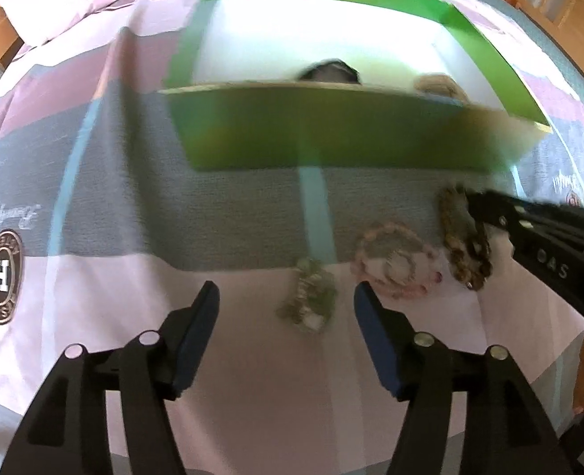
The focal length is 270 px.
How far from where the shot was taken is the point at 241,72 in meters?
0.204

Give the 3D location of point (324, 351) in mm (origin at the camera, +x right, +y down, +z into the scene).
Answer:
(18, 63, 140)

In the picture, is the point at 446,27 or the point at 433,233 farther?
the point at 446,27

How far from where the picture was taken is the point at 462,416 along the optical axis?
0.127m

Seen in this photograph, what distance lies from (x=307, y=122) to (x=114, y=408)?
7.86 inches

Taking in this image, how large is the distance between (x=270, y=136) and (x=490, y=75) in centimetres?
23.7

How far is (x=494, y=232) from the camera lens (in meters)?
0.174

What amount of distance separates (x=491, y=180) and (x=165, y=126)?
0.909ft

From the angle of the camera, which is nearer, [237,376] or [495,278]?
[237,376]

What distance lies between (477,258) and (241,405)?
0.592 feet

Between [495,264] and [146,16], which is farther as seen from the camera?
[146,16]

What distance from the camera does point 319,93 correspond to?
0.114m

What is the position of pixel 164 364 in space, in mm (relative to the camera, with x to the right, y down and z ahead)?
(-37, 38, 68)

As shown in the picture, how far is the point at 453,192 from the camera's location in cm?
18.1

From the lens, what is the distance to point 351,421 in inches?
4.99

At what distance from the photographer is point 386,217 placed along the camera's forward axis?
0.170 metres

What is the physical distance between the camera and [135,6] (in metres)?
0.245

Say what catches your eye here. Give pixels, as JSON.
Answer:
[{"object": "pink bead bracelet", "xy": [391, 263]}]
